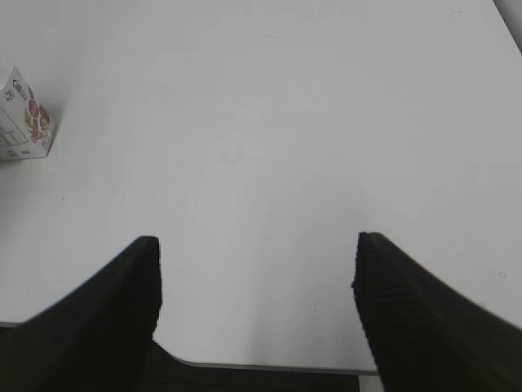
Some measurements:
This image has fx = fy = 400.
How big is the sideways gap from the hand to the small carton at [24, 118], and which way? The side-to-side move that centers the gripper on the small carton at [24, 118] is 8.7 in left.
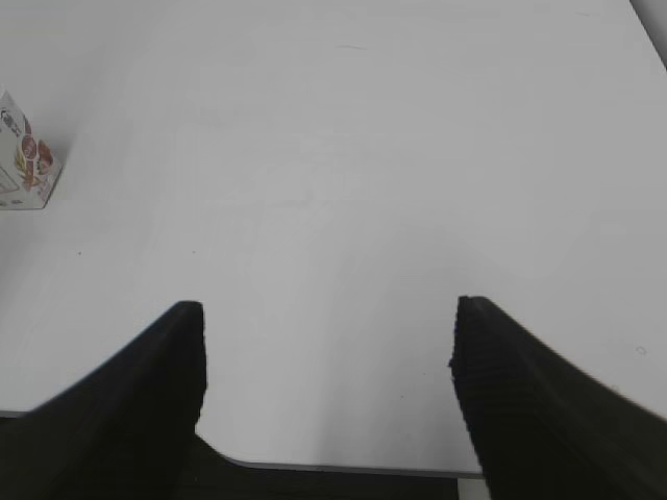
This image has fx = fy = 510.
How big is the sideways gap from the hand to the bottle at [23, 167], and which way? The side-to-side move that centers the gripper on the bottle at [23, 167] is 9.1 in left.
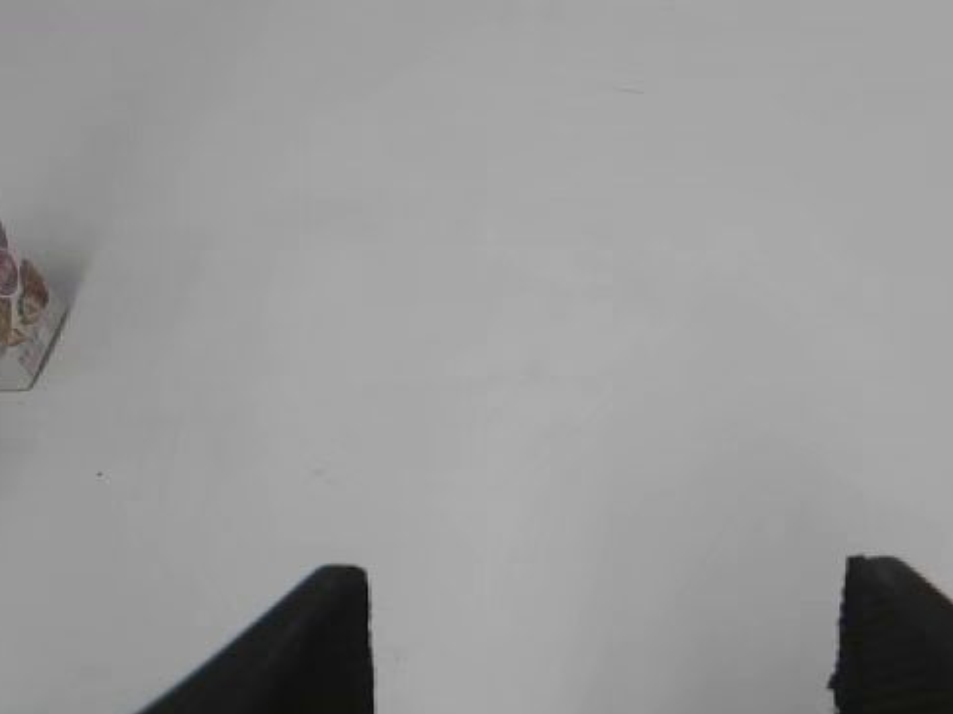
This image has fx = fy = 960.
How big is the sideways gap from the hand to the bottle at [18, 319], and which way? The side-to-side move that centers the gripper on the bottle at [18, 319] is 9.5 in left.
